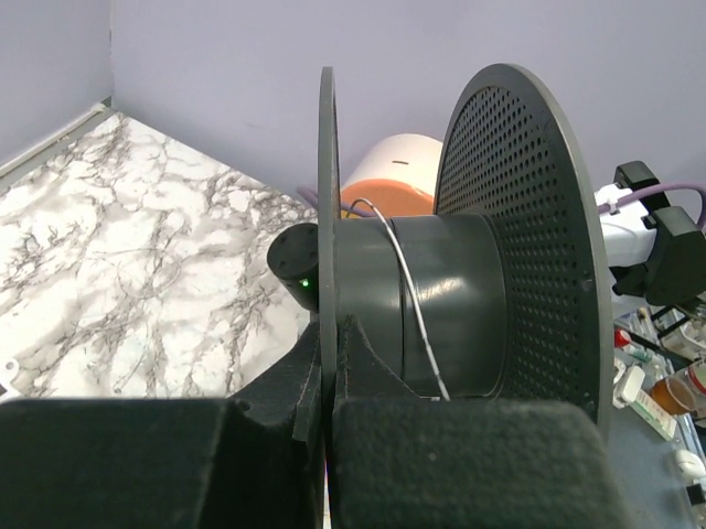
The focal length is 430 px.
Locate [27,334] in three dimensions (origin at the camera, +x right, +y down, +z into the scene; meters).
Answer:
(-0.383, 0.075, 0.496)

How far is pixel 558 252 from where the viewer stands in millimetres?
130

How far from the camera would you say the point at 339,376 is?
3.60 inches

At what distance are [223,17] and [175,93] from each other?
0.177 metres

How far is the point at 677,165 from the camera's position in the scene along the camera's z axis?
683 mm

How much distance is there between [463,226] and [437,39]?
1.838ft

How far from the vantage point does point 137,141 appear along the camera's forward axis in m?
0.759

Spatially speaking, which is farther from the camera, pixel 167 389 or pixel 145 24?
pixel 145 24

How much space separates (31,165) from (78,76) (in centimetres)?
17.9

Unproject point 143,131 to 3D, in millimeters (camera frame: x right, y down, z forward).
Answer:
(-388, -252, 781)

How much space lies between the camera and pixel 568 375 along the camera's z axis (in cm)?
12.4

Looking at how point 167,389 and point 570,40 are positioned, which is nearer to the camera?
point 167,389

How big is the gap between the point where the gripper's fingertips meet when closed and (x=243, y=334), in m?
0.493

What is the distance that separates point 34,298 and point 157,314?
0.140 m

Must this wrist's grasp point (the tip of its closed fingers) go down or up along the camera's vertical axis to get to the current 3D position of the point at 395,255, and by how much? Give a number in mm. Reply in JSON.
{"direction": "up", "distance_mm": 25}

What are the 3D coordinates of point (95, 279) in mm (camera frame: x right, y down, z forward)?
(-348, 13, 572)

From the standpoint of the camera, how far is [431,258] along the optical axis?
173 mm

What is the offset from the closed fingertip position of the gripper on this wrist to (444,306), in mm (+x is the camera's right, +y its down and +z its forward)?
(40, -5, 17)

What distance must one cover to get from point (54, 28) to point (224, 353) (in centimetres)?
52.6

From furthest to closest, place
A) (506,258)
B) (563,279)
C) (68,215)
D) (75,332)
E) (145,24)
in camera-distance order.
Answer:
(145,24) > (68,215) > (75,332) > (506,258) > (563,279)

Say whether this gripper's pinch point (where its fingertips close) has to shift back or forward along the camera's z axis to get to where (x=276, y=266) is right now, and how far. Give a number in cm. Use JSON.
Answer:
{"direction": "forward", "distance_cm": 21.6}

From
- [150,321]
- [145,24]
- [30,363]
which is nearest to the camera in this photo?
[30,363]

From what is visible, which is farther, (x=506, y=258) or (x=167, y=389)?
(x=167, y=389)

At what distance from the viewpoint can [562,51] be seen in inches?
23.98

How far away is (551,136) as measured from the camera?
0.133 meters

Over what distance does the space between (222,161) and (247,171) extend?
0.054 meters

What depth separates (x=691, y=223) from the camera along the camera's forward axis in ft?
1.136
